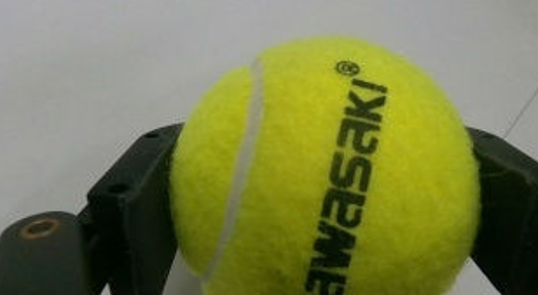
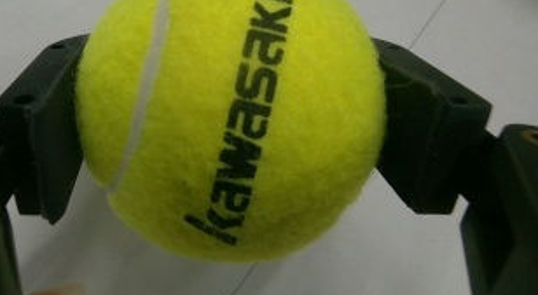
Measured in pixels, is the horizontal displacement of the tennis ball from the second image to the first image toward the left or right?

Right

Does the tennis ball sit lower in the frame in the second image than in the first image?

No

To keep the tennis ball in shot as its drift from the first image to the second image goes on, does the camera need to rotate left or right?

Left

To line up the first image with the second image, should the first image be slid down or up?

Up

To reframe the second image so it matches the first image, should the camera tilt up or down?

Up

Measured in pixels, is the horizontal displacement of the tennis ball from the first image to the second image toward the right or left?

Left

